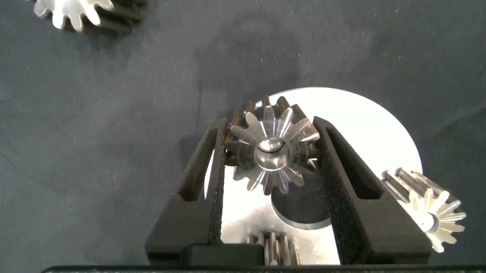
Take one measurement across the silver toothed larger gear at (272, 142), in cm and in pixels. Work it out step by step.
Actual size ≈ 4.5 cm
Edges: (265, 194), (278, 99)
Size in pixels = √((278 − 265)² + (194 − 99)²) = 96 px
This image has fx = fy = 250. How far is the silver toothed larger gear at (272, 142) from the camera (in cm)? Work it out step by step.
Distance from the camera = focal length × actual size ÷ size in pixels = 250 × 4.5 ÷ 96 = 11.7 cm
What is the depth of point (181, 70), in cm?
14.8
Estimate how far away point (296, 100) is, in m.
0.142
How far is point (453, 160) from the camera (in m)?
0.152
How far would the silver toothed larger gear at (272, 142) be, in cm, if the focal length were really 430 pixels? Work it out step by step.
Distance from the camera = focal length × actual size ÷ size in pixels = 430 × 4.5 ÷ 96 = 20.2 cm
